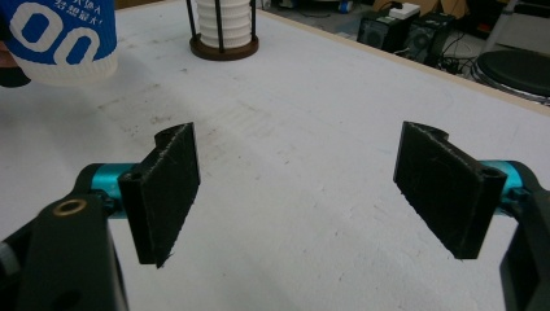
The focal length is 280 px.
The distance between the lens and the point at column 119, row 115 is 30.4 cm.
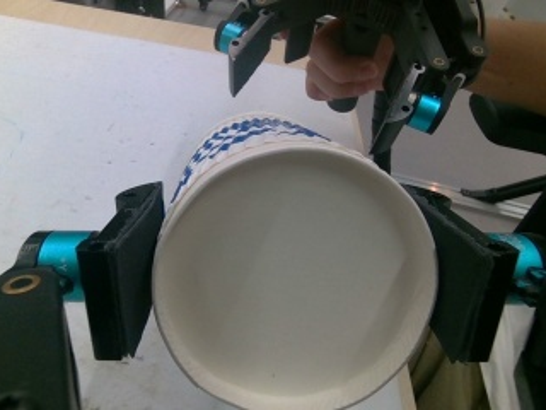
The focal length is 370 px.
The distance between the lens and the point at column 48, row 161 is 28.8 cm.
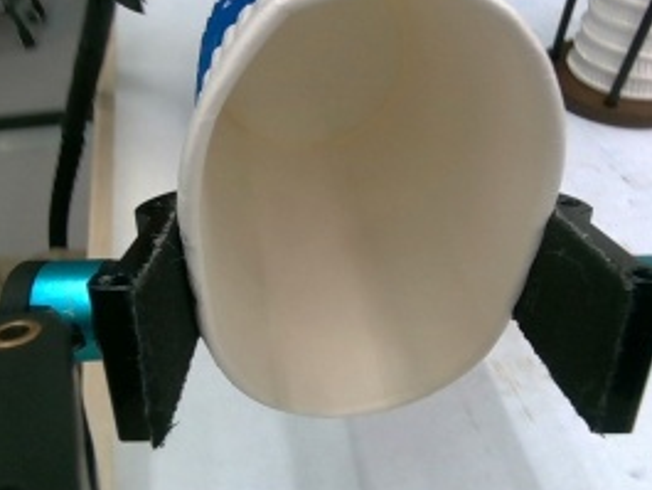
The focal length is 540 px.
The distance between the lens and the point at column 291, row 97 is 14.9 cm.
